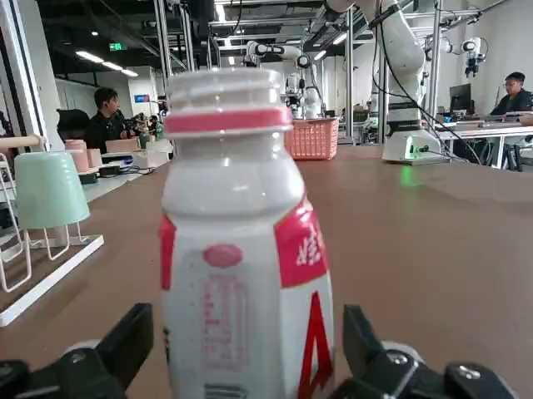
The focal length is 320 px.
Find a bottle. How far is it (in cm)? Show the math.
Position in the image: (246, 250)
Edges: (160, 240), (320, 230)
Size in pixels = √((320 - 160)² + (240 - 230)²) = 160 px
Physical size ≈ 5.0 cm
Distance from the camera = focal length · physical size / size in pixels = 320 · 5.0 / 160 = 10.0 cm
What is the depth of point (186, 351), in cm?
10.2
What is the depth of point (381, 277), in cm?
37.0
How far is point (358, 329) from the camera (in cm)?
12.4
